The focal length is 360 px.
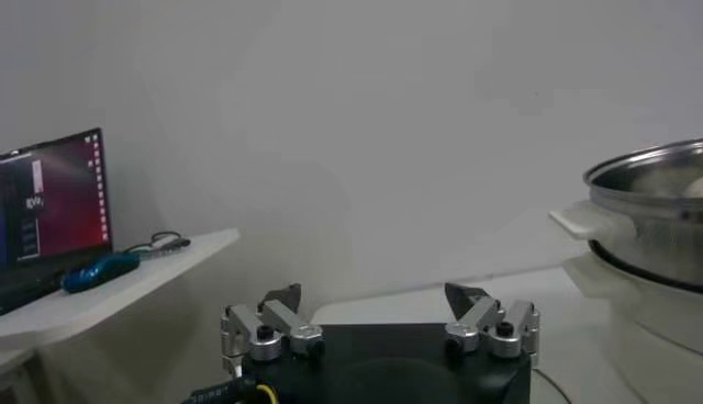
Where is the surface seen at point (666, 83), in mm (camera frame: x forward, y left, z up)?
(585, -510, 198)

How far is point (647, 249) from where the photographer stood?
0.965ft

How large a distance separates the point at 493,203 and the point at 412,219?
154 mm

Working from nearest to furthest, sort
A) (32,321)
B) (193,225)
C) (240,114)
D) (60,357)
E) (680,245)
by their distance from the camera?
(680,245), (32,321), (240,114), (193,225), (60,357)

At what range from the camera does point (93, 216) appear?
702mm

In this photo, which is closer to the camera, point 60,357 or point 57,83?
point 57,83

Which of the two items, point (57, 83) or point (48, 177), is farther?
point (57, 83)

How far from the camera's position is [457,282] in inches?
28.20

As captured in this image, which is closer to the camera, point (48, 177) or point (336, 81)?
point (336, 81)

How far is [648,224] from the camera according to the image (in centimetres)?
28.6

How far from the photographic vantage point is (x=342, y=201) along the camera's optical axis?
2.388 ft

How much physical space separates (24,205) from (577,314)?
105.4 centimetres

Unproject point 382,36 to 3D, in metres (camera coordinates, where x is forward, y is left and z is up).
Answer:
(0.655, -0.051, 0.307)

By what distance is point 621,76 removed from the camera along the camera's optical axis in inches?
23.42

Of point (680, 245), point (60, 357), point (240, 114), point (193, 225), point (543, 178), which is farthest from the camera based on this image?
point (60, 357)

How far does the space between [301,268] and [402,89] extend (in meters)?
0.417

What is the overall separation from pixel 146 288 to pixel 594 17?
783 mm

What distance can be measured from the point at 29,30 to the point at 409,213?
928mm

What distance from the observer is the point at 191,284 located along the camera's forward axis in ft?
2.730

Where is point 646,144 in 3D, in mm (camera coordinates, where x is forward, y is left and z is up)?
(607, -496, 104)

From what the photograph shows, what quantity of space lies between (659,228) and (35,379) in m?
1.393

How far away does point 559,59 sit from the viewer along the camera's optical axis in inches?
23.92

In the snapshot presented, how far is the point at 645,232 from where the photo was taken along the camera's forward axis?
0.291 metres
